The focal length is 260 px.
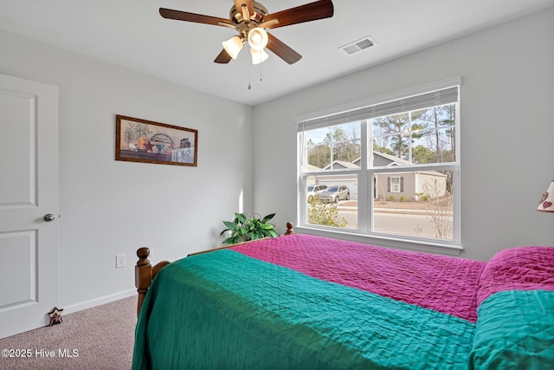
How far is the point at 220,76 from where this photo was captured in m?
2.96

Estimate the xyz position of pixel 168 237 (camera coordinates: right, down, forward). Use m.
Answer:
(-1.29, 0.63, 3.11)

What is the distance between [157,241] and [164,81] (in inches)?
73.3

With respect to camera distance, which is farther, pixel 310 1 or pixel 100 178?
pixel 100 178

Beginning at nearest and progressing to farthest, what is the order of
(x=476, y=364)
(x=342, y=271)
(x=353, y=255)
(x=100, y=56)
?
(x=476, y=364) < (x=342, y=271) < (x=353, y=255) < (x=100, y=56)

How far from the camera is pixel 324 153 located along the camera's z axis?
10.9 feet

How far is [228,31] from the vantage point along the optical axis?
2117 millimetres

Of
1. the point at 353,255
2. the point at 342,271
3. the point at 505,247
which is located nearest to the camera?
the point at 342,271

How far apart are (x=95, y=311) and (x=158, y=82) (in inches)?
97.2

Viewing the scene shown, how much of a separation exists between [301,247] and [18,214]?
89.6 inches

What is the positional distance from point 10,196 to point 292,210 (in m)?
2.75

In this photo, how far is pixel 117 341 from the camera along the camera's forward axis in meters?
2.01

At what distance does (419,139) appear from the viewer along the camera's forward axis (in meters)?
2.54

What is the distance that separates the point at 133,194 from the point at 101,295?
3.45 ft

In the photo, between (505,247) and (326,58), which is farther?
(326,58)

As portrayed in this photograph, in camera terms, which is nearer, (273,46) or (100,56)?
(273,46)

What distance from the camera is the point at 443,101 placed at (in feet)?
7.59

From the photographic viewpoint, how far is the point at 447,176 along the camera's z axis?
7.75ft

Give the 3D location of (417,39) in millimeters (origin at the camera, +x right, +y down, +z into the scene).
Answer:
(1198, -1239, 2230)

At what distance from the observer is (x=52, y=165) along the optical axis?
2.27 m

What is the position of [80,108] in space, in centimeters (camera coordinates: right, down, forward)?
(-188, -73, 252)

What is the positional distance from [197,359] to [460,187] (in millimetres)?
2330

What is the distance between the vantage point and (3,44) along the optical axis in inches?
84.2
